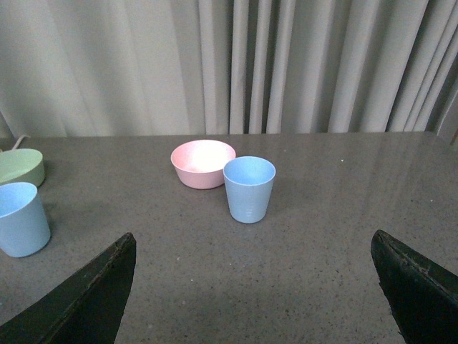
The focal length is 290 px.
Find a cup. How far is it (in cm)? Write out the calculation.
Location: (248, 175)
Endpoints: (249, 156), (249, 223)
Size in the image = 223 - 156 = 67 px
Real size: about 10.4 cm
Distance = focal length * real size / size in the image = 290 * 10.4 / 67 = 45.0 cm
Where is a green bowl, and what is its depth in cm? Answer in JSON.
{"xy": [21, 165], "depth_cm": 55.7}
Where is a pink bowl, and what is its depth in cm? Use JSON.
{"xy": [199, 160], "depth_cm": 57.7}
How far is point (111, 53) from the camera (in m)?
0.608
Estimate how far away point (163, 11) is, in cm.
54.6
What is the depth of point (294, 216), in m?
0.450
